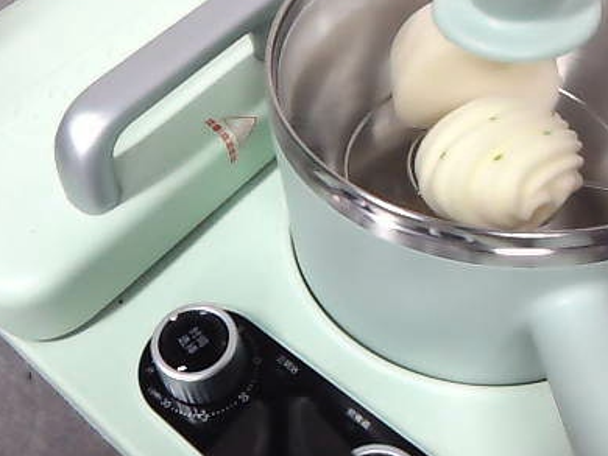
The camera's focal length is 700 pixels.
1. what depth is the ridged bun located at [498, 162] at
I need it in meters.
0.243 meters.
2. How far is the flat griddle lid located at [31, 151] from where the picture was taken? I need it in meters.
It's roughly 0.301 meters from the lens.
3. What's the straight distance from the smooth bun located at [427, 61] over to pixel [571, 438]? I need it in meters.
That's roughly 0.148 meters.
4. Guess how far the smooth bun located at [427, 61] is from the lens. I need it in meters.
I'd say 0.274 meters.
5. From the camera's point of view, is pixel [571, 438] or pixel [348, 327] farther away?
Pixel [348, 327] is more distant.
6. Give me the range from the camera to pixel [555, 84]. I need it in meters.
It's roughly 0.270 meters from the lens.
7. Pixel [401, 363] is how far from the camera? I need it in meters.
It's 0.266 meters away.
